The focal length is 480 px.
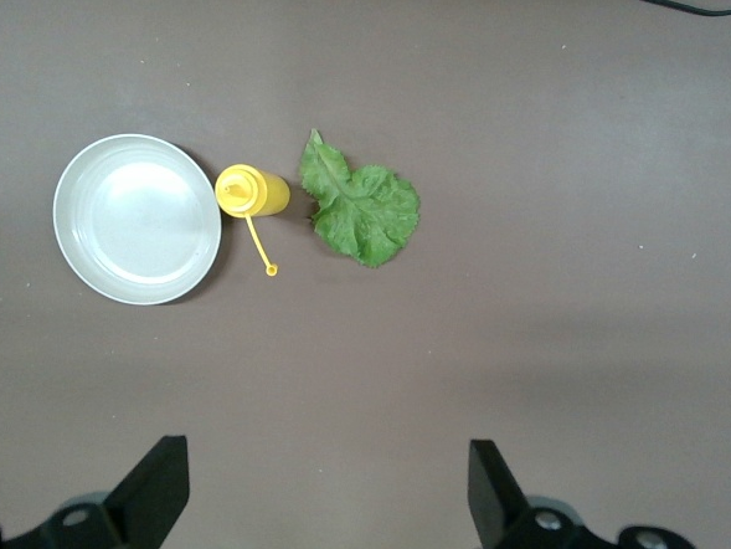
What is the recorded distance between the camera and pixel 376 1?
53.9 centimetres

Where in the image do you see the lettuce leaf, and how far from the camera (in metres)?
[364, 213], 0.564 metres

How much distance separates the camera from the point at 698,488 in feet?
2.029

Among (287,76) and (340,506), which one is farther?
(340,506)

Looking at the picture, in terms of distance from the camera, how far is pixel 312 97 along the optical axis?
55.6 centimetres

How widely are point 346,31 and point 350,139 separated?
0.120 meters

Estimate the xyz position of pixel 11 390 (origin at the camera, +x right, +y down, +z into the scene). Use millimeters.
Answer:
(-463, 152, 621)

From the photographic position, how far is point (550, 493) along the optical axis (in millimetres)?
624

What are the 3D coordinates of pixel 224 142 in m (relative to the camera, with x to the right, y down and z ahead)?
(-0.167, -0.156, 0.566)

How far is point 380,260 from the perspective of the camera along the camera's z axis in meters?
0.574

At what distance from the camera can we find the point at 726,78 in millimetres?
543

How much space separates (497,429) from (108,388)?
50.4 cm

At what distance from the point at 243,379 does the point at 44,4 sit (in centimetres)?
49.7

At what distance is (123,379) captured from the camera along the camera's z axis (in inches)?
24.20

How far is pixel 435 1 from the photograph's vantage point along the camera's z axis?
0.538 meters

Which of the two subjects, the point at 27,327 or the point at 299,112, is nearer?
the point at 299,112

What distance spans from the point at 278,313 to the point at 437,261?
20.6 centimetres

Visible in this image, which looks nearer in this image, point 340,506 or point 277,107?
point 277,107
